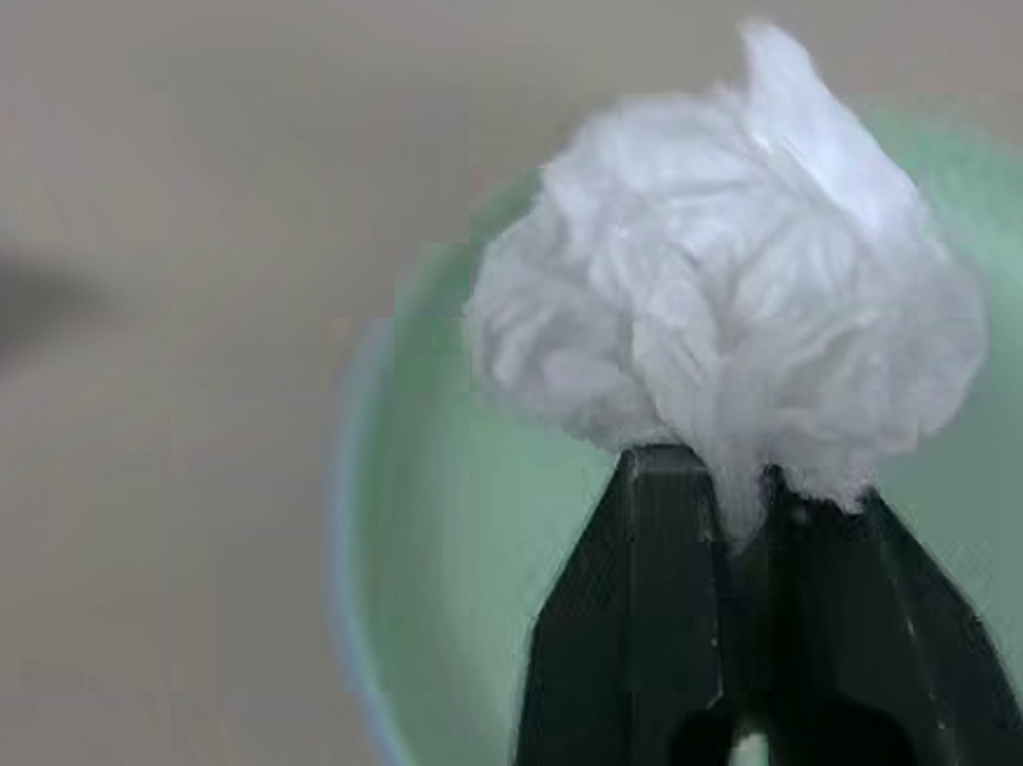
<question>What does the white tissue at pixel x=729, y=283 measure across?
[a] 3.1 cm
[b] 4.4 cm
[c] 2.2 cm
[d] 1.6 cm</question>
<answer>b</answer>
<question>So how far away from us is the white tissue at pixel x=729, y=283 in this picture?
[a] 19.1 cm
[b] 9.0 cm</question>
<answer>b</answer>
